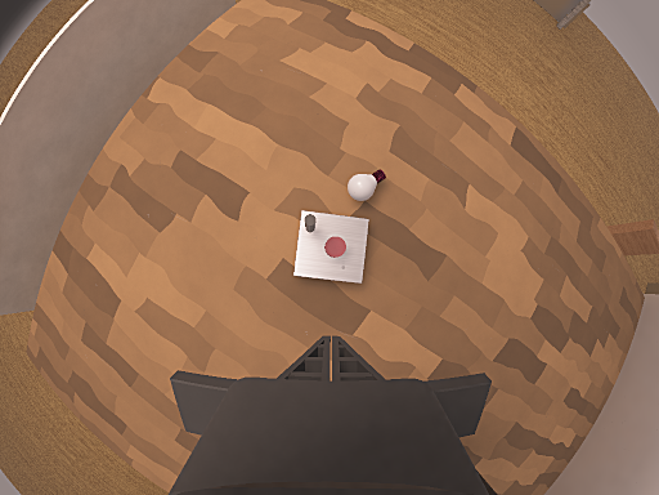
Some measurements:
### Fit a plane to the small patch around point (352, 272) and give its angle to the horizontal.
approx. 1°

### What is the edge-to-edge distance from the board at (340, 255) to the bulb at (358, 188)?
approx. 0.8 inches

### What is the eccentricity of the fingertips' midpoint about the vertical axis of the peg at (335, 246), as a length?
approx. 2.2 inches

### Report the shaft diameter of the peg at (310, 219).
approx. 0.4 inches

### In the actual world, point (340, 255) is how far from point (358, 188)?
approx. 3.0 inches

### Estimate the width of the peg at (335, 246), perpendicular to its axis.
approx. 0.9 inches

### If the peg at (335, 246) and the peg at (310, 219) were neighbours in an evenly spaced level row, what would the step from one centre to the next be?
approx. 1.4 inches

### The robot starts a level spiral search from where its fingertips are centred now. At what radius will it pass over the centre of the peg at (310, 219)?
approx. 3.0 inches

